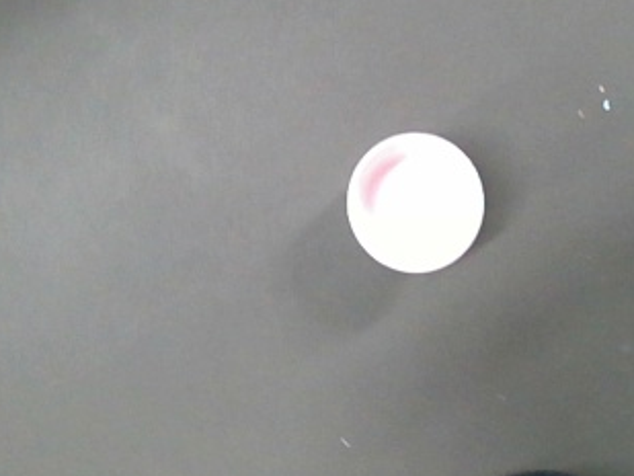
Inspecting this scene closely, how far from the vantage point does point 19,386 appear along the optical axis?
1.763 feet

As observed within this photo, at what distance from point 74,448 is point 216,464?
9.2 centimetres

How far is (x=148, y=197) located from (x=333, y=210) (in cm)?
11.8

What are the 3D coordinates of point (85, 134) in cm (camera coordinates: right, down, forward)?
(-14.4, -6.5, 52.0)

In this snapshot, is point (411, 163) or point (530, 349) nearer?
point (411, 163)

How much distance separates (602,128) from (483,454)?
23.7cm

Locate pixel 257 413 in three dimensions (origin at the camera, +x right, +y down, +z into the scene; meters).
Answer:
(-0.038, 0.117, 0.537)

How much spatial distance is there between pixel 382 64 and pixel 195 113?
0.123 meters

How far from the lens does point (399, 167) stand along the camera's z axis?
46.6cm

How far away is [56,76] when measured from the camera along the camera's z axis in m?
0.517

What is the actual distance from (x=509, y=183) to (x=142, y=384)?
276 mm

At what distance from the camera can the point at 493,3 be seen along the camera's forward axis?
1.660 feet

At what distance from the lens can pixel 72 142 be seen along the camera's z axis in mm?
521

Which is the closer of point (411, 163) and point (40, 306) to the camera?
point (411, 163)

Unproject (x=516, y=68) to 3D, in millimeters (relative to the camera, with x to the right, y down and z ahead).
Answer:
(130, -111, 510)

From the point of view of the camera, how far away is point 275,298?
0.529m

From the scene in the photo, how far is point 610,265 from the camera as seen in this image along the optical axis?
0.523m

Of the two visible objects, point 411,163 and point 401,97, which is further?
point 401,97

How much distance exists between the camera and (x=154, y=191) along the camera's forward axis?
52.3 centimetres

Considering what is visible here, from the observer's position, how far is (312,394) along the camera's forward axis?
53.5 cm

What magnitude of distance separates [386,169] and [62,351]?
0.800 ft
